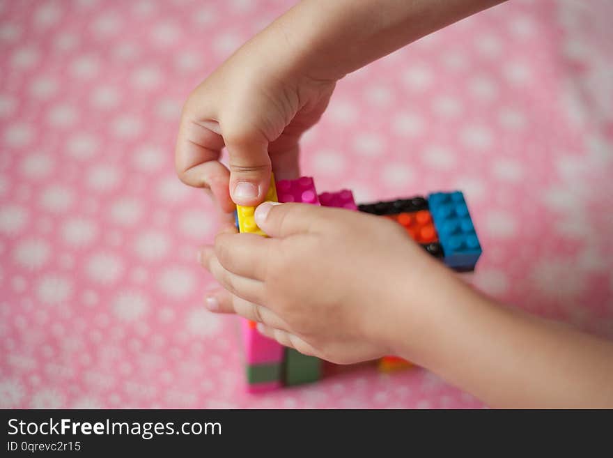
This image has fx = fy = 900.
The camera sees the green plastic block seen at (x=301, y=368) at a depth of 38.9 centimetres.
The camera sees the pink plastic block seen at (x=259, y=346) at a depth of 36.6 centimetres.
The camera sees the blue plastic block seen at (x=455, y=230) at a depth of 34.3 centimetres.
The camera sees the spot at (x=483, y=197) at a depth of 45.0 centimetres.
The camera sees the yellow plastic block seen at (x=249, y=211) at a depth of 32.9 centimetres.
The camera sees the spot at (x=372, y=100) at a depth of 47.8 centimetres.
